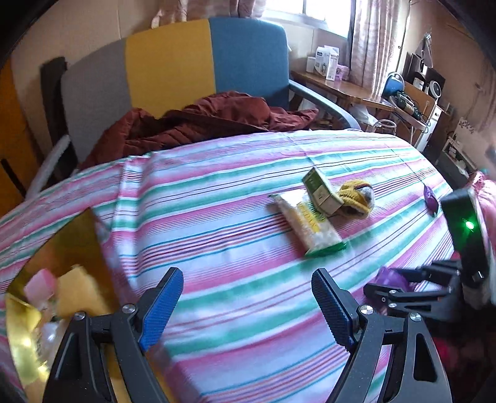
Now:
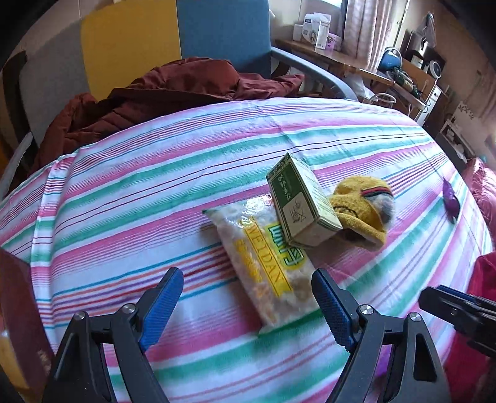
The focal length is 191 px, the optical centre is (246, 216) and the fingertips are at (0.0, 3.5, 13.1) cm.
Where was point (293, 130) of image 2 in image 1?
[313, 154]
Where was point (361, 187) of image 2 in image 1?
[354, 185]
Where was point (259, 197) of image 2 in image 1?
[299, 189]
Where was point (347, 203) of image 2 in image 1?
[346, 193]
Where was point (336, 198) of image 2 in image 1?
[340, 191]
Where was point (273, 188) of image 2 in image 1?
[306, 185]
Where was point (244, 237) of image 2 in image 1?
[294, 207]
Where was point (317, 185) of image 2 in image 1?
[330, 185]
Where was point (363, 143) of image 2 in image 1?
[360, 163]
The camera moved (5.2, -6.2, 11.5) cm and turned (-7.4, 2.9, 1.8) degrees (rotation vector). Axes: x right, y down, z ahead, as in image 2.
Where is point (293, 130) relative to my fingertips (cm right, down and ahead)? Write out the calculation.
Same point in image 1: (313, 154)
Lens distortion: too large to triangulate
Depth by eye: about 23.1 cm
Right of the camera: about 6.3 cm
Down from the camera: about -11.5 cm
Offset = (right, down, depth) - fingertips = (6.3, -11.5, 23.1) - (0.0, 3.5, 13.1) = (6.3, -15.0, 10.0) cm
If I closed now, would that point be between the fingertips? no
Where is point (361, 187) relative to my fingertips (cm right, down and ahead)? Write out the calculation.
Same point in image 1: (354, 185)
Lens distortion: too large to triangulate
Depth by eye: about 13.9 cm
Right of the camera: about 9.7 cm
Down from the camera: about -2.5 cm
Offset = (right, down, depth) - fingertips = (9.7, -2.5, 13.9) - (0.0, 3.5, 13.1) = (9.7, -6.0, 0.8) cm
If I closed now, would that point be between the fingertips? no
